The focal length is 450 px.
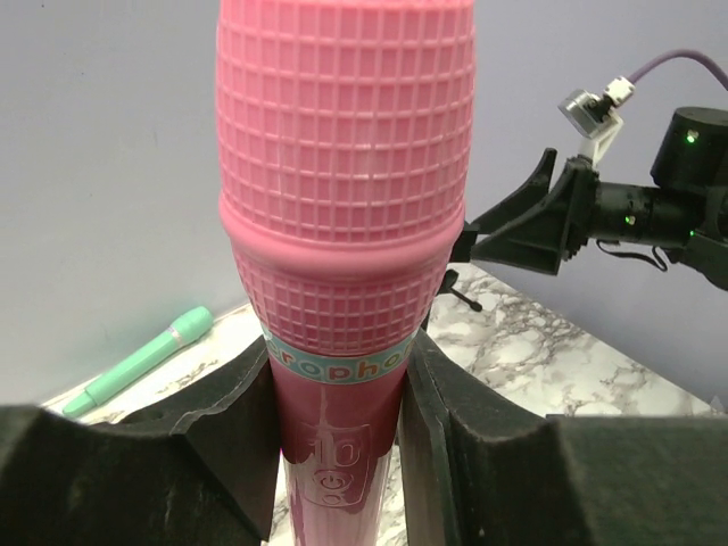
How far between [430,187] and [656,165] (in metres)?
0.427

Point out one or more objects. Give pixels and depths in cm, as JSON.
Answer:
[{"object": "pink mic", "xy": [341, 228], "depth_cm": 6.9}]

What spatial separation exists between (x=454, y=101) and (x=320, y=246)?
30mm

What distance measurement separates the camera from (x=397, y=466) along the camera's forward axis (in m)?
0.577

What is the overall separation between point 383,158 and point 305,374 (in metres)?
0.052

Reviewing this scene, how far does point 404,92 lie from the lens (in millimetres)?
61

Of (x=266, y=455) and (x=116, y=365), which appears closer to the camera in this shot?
(x=266, y=455)

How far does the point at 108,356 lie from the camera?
2.148ft

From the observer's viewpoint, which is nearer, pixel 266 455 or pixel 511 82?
pixel 266 455

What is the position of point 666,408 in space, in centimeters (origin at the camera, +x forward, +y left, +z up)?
(67.8, -46.1, -20.1)

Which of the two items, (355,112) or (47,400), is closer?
(355,112)

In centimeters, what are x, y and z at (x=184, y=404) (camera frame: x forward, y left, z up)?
(8.1, 3.3, -2.3)

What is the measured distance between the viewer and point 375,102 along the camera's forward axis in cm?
6.1

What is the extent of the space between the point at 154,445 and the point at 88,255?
0.609m

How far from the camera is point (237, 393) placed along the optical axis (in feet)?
0.286

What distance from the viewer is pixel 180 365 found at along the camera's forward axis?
2.225 feet

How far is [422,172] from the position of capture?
6.8cm

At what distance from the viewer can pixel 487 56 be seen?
2.524 feet
